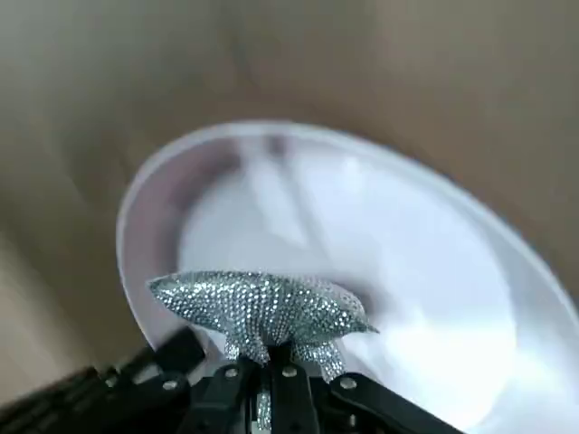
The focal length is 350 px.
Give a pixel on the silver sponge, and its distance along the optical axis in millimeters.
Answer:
[258,305], 121 millimeters

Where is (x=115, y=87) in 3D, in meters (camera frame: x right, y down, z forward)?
(-0.073, -0.054, 0.144)

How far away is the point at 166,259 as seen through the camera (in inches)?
6.96

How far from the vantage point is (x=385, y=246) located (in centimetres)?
12.4

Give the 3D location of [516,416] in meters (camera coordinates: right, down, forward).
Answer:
(0.084, 0.074, 0.129)

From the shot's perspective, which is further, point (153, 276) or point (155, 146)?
point (153, 276)

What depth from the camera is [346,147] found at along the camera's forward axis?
108mm

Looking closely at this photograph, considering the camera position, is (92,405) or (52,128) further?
(52,128)

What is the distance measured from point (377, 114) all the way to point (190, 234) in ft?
0.339

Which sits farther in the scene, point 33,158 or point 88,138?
point 33,158

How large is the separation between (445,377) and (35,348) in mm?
424

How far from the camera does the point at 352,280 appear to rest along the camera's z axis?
139 mm

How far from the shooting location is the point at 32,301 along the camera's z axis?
0.314 metres

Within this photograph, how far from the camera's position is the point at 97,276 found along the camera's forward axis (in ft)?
0.769

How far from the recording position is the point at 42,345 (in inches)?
14.43

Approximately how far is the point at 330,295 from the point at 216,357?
11.5cm

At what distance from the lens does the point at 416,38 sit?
9.0cm

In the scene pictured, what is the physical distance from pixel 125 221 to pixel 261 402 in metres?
0.094
